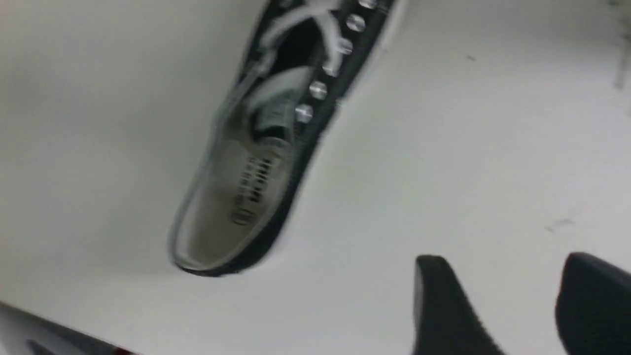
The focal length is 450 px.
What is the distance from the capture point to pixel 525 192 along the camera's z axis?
0.304 metres

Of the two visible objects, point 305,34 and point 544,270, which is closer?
point 305,34

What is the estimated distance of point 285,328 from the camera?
0.322 metres

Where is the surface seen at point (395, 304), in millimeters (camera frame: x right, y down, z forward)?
(49, 83, 312)

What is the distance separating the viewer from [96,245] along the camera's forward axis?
0.346 metres

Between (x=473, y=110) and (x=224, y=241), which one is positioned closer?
(x=224, y=241)

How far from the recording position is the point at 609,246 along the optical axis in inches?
11.62

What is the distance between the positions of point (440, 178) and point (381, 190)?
0.042m

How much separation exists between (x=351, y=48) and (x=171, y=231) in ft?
0.628

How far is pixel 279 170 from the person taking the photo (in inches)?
11.10

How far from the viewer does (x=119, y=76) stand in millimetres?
355

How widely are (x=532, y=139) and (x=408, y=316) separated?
10.04 inches

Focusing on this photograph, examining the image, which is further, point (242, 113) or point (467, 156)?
point (467, 156)

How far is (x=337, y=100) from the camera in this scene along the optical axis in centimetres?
25.9

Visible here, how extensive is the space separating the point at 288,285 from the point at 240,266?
6.8cm

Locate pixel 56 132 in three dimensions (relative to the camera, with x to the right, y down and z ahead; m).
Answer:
(-0.214, -0.042, 0.359)

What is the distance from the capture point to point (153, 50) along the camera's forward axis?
35.3 cm

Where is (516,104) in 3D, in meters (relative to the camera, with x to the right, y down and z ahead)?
(0.131, -0.055, 0.308)

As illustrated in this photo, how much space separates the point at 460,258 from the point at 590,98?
0.138 metres

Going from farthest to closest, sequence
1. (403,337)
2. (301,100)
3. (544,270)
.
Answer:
1. (544,270)
2. (301,100)
3. (403,337)

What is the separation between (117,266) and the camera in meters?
0.342

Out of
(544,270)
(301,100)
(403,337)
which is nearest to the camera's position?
(403,337)

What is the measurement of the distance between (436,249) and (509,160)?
7.8cm
